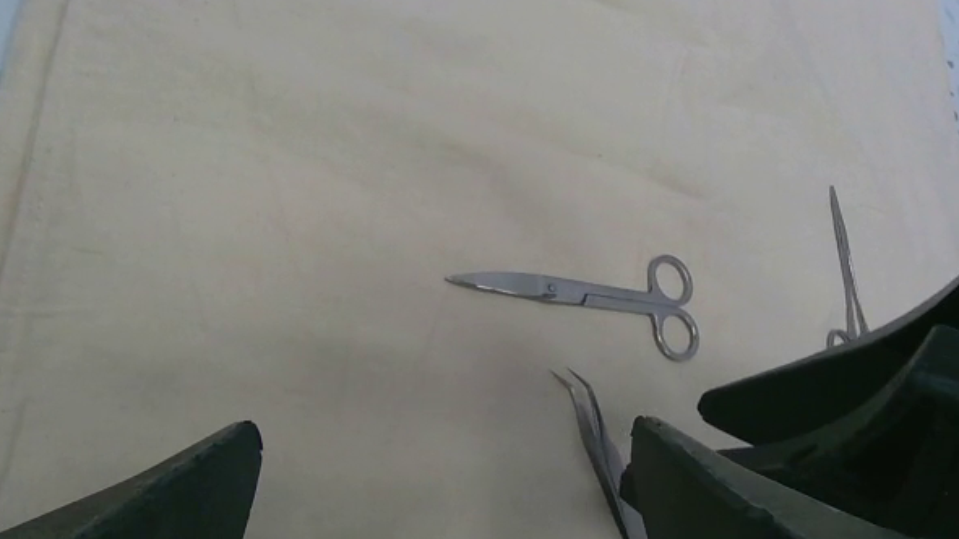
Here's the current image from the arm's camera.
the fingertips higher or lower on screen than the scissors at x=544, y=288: Lower.
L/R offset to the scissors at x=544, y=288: 3.6 centimeters to the right.
